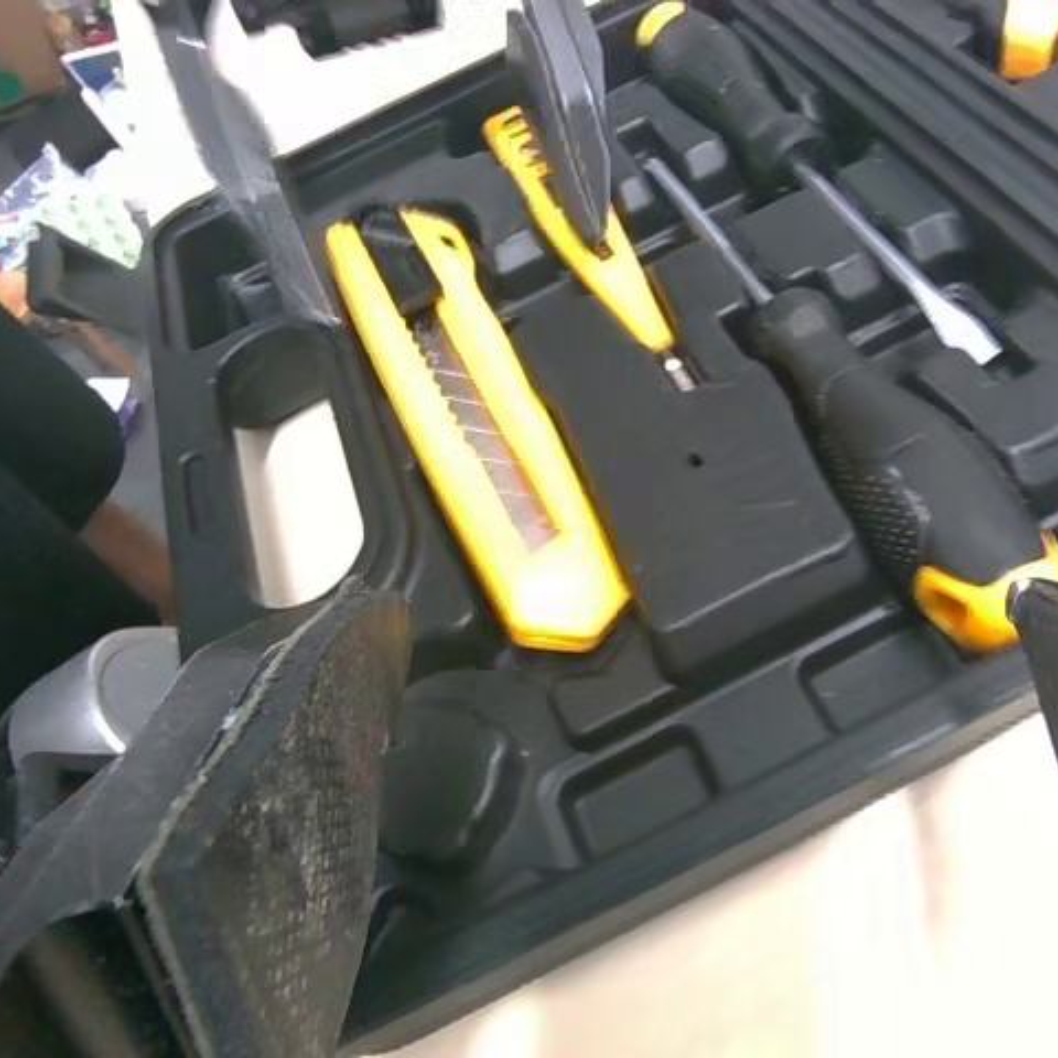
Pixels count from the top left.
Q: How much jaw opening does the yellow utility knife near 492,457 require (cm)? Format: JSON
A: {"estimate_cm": 2.7}
